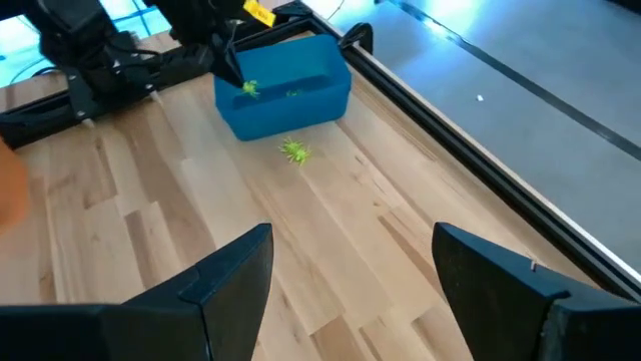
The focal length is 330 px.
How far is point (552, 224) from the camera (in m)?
0.354
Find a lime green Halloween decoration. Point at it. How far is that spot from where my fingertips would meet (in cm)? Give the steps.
Where the fingertips would meet: at (358, 235), depth ≈ 10.9 cm
Lime green Halloween decoration: at (292, 148), depth ≈ 45.8 cm
Ahead = object depth − fingertip depth = 45.8 − 10.9 = 34.9 cm
Right of the fingertips ≈ -5.8 cm
Down from the fingertips ≈ -6.3 cm
Straight-line distance = √(ahead² + right² + down²) = √(34.9² + (-5.8)² + (-6.3)²) = 35.9 cm
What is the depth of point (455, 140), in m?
0.433
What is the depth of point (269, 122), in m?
0.454
